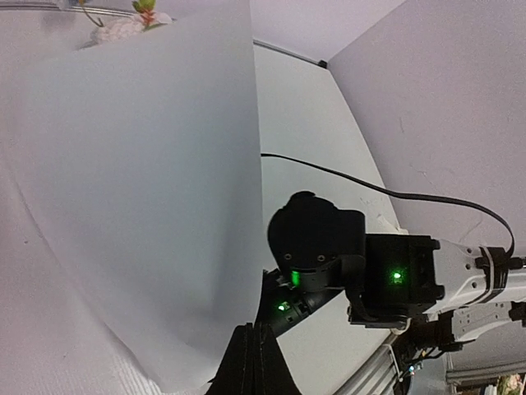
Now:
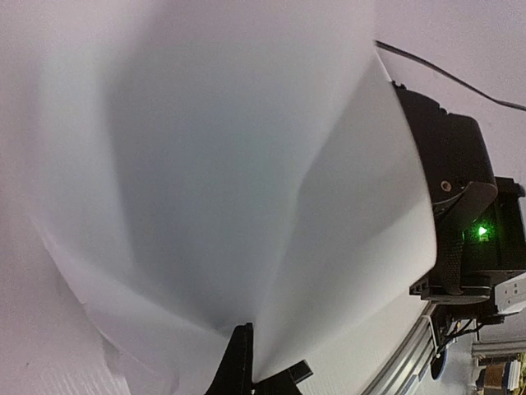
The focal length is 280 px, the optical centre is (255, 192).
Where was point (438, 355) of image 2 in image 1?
[401, 380]
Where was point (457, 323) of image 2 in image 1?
[422, 352]
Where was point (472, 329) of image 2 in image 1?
[432, 356]
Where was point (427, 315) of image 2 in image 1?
[388, 344]
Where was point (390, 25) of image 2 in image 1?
[365, 84]
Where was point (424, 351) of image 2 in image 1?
[385, 375]
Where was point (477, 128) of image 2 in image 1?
[346, 215]
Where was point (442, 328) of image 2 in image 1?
[403, 355]
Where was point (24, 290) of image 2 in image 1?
[67, 304]
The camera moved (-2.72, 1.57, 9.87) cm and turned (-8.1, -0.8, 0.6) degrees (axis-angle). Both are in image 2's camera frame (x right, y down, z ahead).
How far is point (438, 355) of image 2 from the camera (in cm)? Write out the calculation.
Match in image 1: (401, 380)
Lens distortion: too large to triangulate
Depth by eye ≈ 38.2 cm
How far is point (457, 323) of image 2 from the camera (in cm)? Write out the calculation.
Match in image 1: (422, 352)
Lens distortion: too large to triangulate
Depth by eye ≈ 42.1 cm
